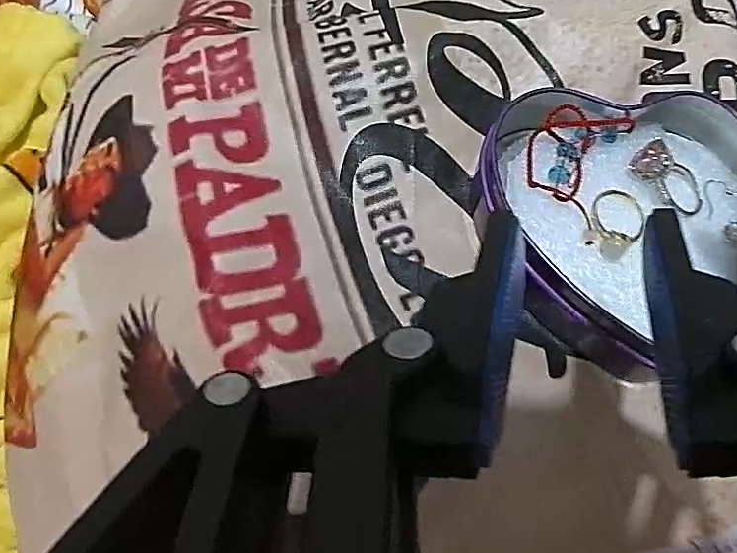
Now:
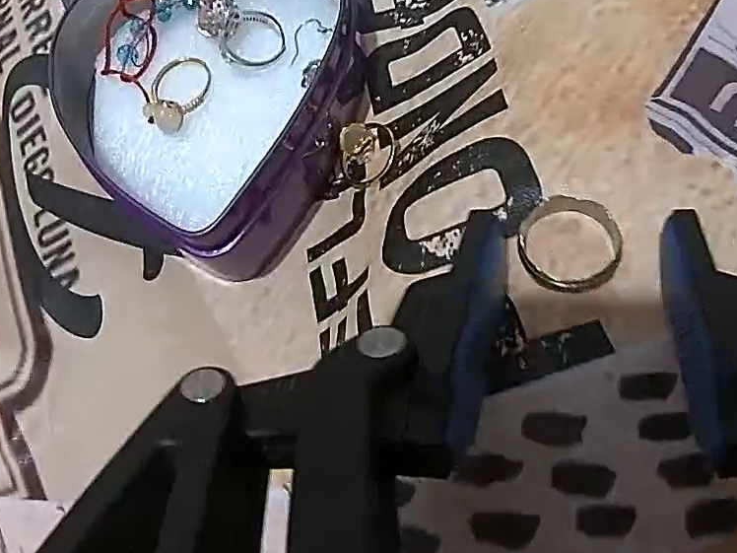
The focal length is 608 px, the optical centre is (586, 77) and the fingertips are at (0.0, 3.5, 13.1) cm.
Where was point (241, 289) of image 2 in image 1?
[644, 390]
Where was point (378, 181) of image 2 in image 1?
out of view
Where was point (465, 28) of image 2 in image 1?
out of view
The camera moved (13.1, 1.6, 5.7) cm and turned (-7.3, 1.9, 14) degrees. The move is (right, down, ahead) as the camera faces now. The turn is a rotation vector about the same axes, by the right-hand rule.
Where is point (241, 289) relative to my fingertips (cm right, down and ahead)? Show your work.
Match in image 1: (644, 390)
Lens distortion: too large to triangulate
Depth ≈ 14.1 cm
Right of the camera ≈ -9.5 cm
Down from the camera ≈ 5.9 cm
Offset = (right, down, depth) - fingertips = (-9.5, 5.9, 14.1) - (0.0, 3.5, 13.1) = (-9.5, 2.4, 1.0) cm
If I closed now, would that point be between the fingertips? no
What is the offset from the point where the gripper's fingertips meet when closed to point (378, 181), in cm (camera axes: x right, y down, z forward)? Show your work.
Match in image 1: out of view, so can't triangulate
Depth ≈ 15.5 cm
Right of the camera ≈ -5.6 cm
Down from the camera ≈ 2.8 cm
Offset = (right, down, depth) - fingertips = (-5.6, 2.8, 15.5) - (0.0, 3.5, 13.1) = (-5.6, -0.7, 2.4) cm
If I closed now, would that point be between the fingertips? no
